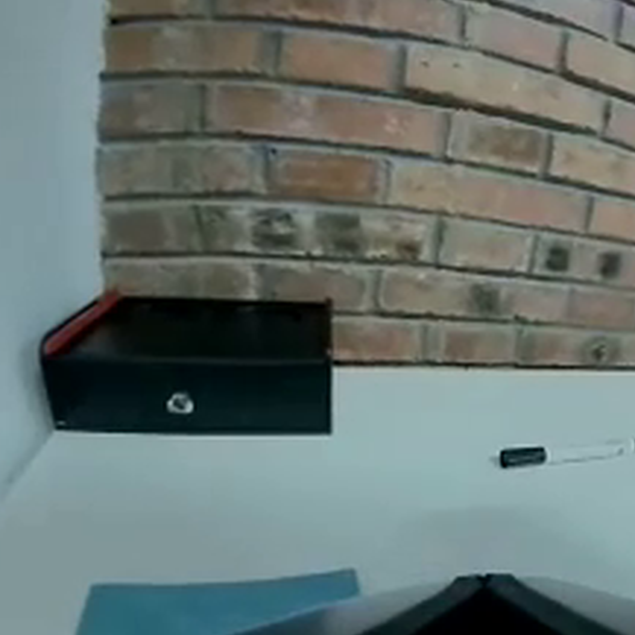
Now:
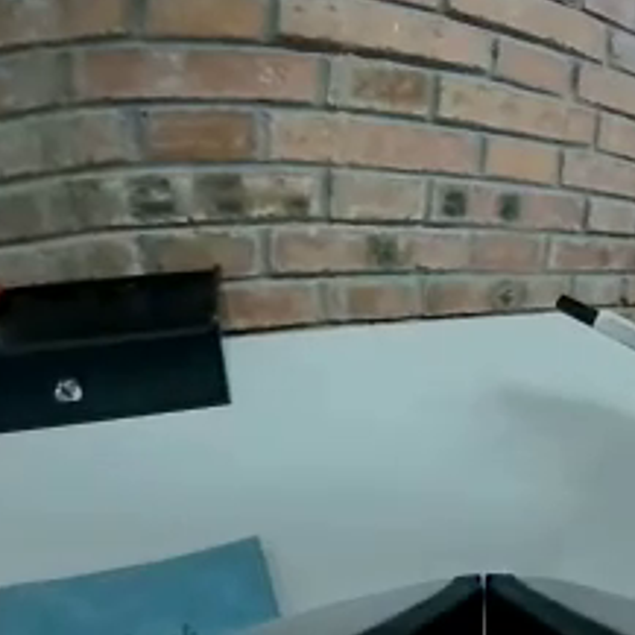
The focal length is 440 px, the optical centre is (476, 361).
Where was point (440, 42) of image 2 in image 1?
[555, 102]
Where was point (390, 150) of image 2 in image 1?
[501, 203]
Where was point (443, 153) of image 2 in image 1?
[550, 209]
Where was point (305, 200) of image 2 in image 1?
[417, 245]
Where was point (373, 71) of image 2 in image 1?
[490, 127]
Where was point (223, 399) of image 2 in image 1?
[326, 428]
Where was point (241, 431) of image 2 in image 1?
[341, 461]
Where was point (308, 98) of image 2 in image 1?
[428, 149]
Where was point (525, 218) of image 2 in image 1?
[624, 276]
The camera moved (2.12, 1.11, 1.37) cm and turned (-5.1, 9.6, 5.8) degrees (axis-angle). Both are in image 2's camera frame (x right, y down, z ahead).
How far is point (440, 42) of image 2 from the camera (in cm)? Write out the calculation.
In image 1: (555, 102)
Lens distortion: too large to triangulate
Depth by eye ≈ 41.7 cm
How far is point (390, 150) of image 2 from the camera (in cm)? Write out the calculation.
In image 1: (501, 203)
Lens distortion: too large to triangulate
Depth by eye ≈ 44.7 cm
